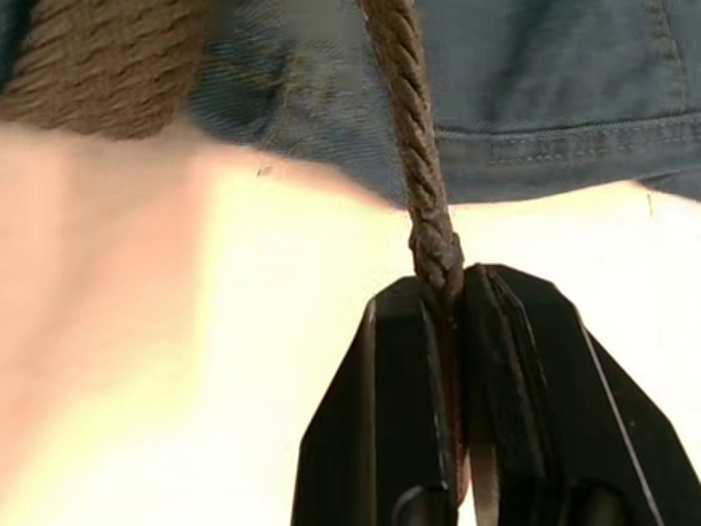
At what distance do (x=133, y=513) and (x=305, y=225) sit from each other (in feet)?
0.28

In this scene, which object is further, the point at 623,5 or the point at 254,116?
the point at 623,5

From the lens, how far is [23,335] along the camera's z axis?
14.0cm

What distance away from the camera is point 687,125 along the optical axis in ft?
0.97

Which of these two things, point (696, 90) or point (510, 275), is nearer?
point (510, 275)

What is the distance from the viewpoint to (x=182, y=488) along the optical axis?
0.534ft

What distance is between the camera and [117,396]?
0.15m

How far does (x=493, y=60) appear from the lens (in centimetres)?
23.4

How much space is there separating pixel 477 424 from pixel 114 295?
0.10 m

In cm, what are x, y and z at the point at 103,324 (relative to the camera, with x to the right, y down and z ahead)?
(-5.7, 1.4, 15.1)

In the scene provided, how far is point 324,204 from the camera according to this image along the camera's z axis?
0.19 metres

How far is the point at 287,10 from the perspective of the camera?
0.14m

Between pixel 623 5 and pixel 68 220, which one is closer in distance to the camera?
pixel 68 220

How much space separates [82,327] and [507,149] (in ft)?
0.52

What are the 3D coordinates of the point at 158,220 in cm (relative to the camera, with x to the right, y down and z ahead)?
(-4.6, -1.0, 15.6)

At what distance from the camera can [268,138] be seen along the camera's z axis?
0.16 metres

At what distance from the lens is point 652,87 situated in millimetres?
278

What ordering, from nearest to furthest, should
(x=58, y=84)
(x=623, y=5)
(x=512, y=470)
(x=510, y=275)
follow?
1. (x=512, y=470)
2. (x=510, y=275)
3. (x=58, y=84)
4. (x=623, y=5)

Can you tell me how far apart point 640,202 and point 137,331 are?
260 millimetres

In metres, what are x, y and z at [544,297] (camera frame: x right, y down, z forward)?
(0.024, 0.004, 0.078)

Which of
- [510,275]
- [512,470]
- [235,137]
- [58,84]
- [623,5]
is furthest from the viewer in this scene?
[623,5]

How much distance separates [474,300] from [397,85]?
3.1 centimetres

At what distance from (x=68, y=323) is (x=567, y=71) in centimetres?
20.4
